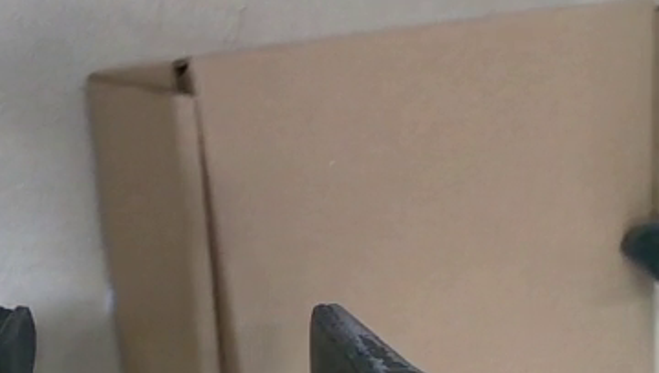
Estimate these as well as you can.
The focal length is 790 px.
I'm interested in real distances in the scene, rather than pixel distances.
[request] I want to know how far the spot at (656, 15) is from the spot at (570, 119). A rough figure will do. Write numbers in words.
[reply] Fifty-four millimetres
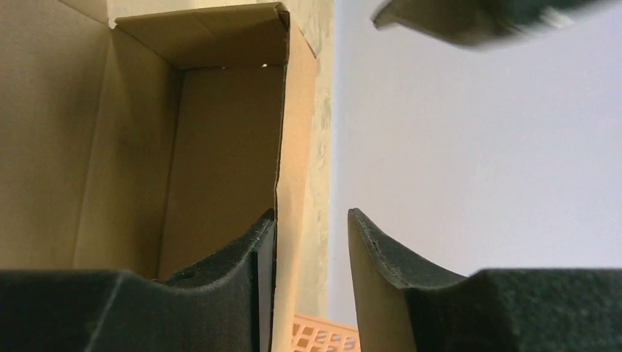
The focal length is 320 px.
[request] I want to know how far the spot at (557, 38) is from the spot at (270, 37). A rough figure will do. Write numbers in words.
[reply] Five hundred fifty-eight millimetres
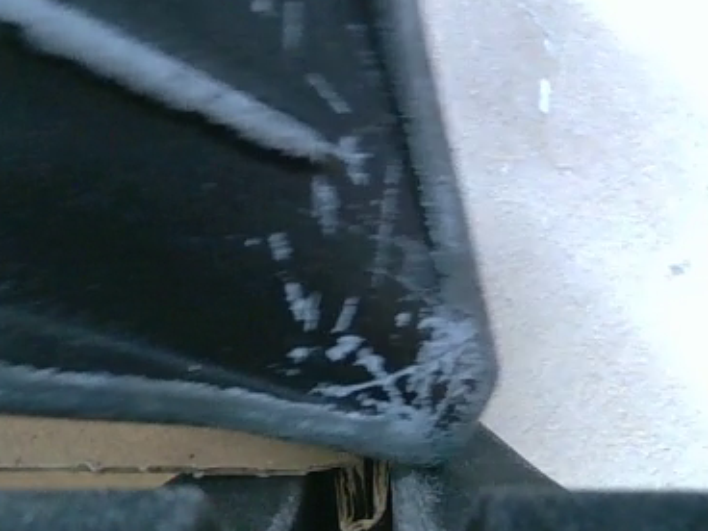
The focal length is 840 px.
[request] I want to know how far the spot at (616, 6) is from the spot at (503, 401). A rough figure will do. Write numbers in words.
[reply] One hundred seven millimetres
